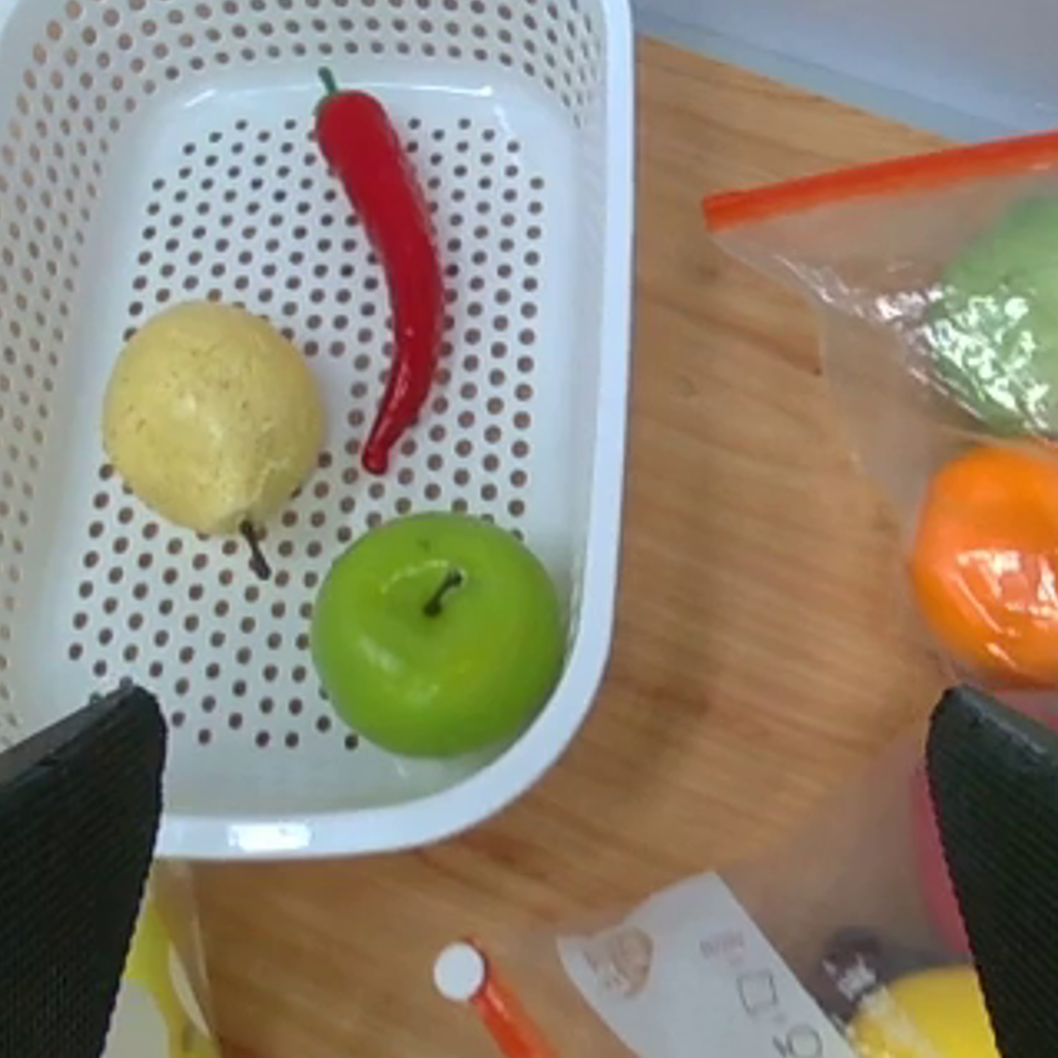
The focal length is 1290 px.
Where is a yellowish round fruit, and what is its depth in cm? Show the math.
Pixel: (213, 422)
Edge pixels: (127, 349), (298, 486)
Size in pixels = sqrt((298 - 127)^2 + (486 - 349)^2) = 219 px
True size: about 7.7 cm
Depth = focal length * true size / size in pixels = 1290 * 7.7 / 219 = 45.4 cm
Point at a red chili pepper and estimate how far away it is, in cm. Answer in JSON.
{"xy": [353, 131], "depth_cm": 51.8}
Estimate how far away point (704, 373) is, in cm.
49.9
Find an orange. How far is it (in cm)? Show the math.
Pixel: (1039, 552)
Edge pixels: (1041, 442), (1041, 684)
Size in pixels = 684 - 442 = 242 px
True size: about 7.8 cm
Depth = focal length * true size / size in pixels = 1290 * 7.8 / 242 = 41.6 cm
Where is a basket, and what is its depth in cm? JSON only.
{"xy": [131, 174], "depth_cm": 53.7}
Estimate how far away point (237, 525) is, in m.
0.43
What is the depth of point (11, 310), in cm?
47.2
